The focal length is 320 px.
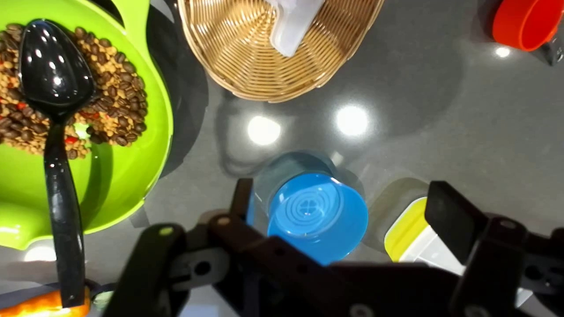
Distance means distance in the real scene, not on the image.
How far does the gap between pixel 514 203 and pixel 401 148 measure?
238mm

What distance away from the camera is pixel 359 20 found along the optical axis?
0.29 meters

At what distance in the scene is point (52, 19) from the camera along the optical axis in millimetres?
253

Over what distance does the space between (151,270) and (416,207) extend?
40.3 centimetres

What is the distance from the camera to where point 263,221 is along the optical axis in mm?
408

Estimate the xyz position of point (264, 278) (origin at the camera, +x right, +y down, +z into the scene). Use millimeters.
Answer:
(-5, 33, 89)

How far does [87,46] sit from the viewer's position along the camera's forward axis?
27.1 centimetres

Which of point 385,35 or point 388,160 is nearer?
point 385,35

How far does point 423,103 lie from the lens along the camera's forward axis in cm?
38.3

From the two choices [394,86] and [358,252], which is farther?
[358,252]

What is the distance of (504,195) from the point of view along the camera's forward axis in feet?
1.58

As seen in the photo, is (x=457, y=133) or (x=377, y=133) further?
(x=457, y=133)

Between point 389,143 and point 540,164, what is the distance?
25.4 centimetres

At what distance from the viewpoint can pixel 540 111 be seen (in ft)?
1.40

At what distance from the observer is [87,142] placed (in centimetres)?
31.2

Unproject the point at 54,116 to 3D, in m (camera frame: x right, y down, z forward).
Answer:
(-0.190, -0.035, 0.270)

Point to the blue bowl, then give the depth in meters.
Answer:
[317, 215], 0.417 meters

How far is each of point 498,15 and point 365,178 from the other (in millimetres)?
226
